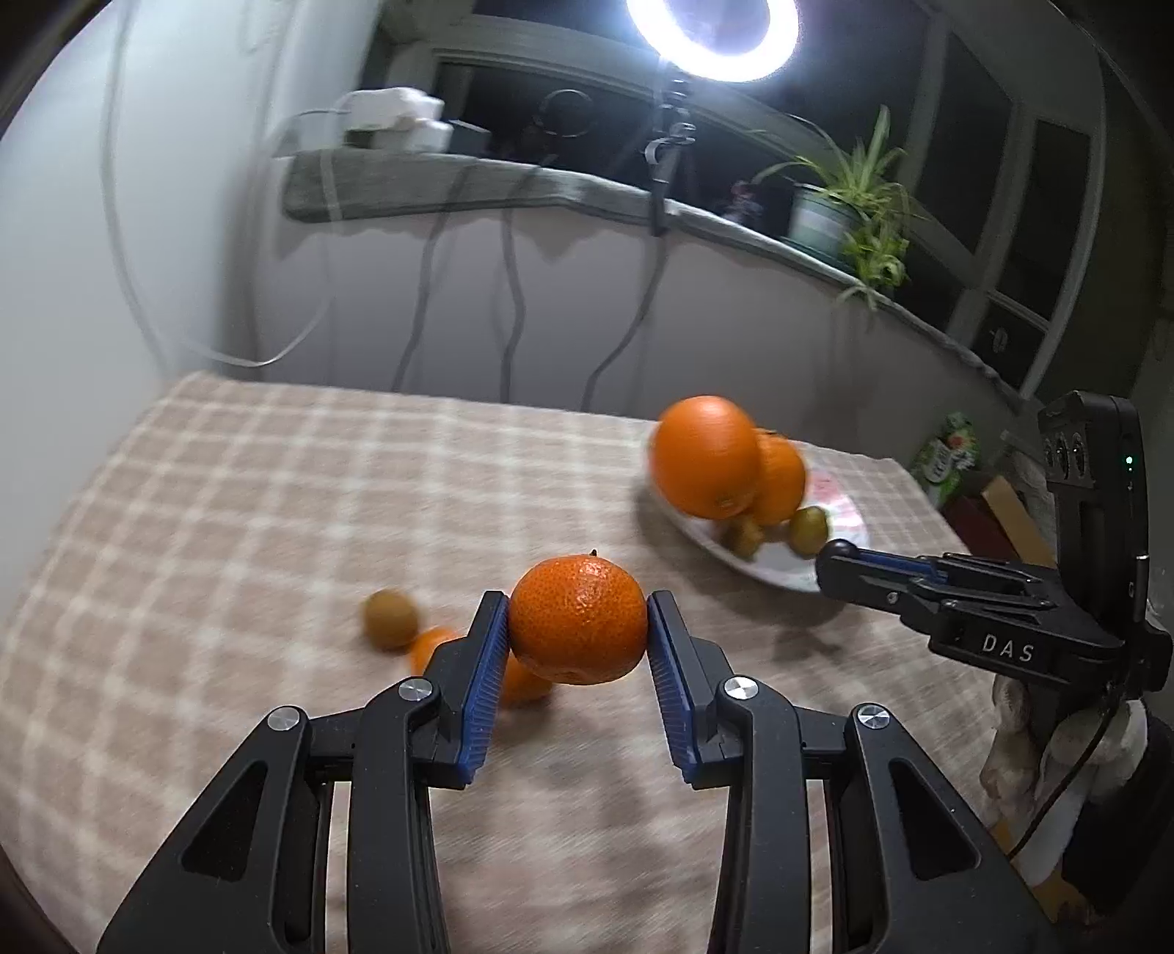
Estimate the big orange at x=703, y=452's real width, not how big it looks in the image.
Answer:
Around 61 mm, I'd say.
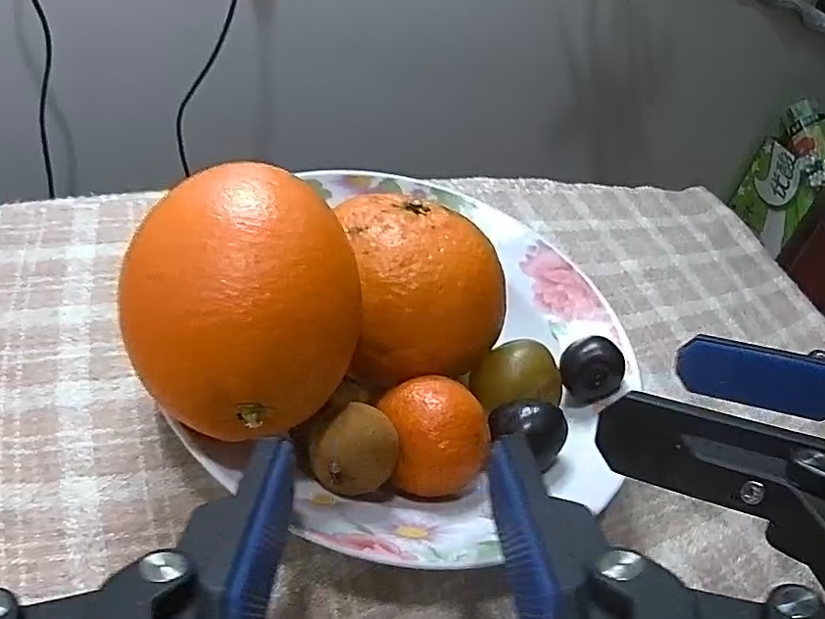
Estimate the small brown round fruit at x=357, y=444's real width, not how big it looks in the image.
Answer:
Around 26 mm, I'd say.
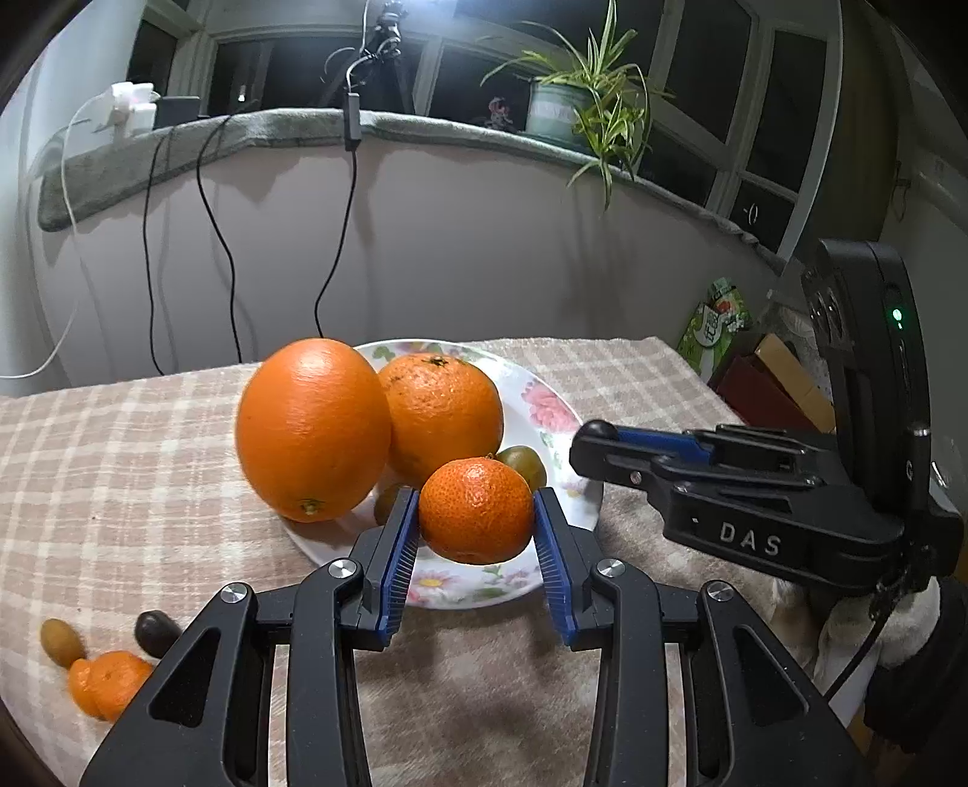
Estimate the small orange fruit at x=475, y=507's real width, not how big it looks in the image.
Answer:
Around 35 mm, I'd say.
